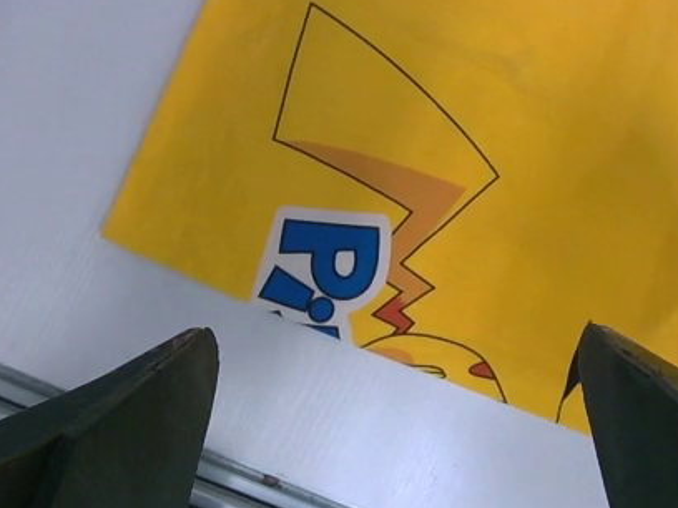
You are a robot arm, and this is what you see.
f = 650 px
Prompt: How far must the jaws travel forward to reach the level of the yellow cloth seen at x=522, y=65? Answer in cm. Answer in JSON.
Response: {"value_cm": 31.5}

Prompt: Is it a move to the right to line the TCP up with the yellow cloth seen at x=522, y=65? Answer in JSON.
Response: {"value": true}

